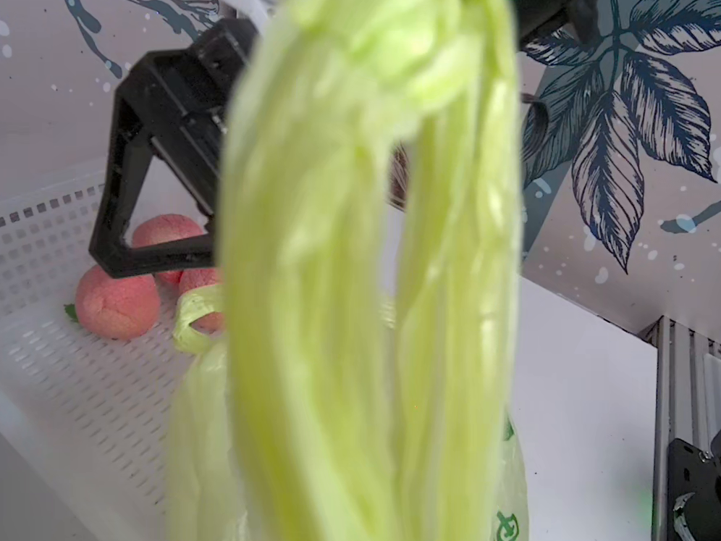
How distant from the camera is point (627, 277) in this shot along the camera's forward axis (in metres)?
0.683

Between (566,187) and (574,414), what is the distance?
0.306 metres

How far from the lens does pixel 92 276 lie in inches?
17.41

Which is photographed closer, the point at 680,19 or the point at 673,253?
the point at 680,19

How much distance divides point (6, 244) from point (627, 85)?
0.657 m

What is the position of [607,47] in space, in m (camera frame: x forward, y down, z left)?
(0.562, -0.250, -0.297)

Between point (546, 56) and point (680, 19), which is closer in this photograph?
point (680, 19)

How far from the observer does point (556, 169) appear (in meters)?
0.661

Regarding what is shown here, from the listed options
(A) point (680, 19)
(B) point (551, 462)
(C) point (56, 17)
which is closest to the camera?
(B) point (551, 462)

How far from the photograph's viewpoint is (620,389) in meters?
0.559

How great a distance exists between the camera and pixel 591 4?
167 mm

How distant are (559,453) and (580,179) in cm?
35.8

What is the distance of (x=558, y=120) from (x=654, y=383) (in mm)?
343

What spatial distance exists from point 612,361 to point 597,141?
0.889 feet

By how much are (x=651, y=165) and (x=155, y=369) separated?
61.2cm

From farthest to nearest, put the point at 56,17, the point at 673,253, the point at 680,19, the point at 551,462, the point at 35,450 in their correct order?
1. the point at 673,253
2. the point at 56,17
3. the point at 680,19
4. the point at 551,462
5. the point at 35,450

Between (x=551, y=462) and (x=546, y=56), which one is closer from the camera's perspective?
(x=551, y=462)

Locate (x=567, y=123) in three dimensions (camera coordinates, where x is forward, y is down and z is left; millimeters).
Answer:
(625, -182, -276)

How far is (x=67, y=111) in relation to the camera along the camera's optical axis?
24.73 inches

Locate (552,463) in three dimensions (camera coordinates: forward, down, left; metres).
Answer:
(0.469, 0.184, -0.197)

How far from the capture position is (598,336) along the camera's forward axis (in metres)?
0.620

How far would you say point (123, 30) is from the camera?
2.131 feet

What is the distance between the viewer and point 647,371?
0.589 metres
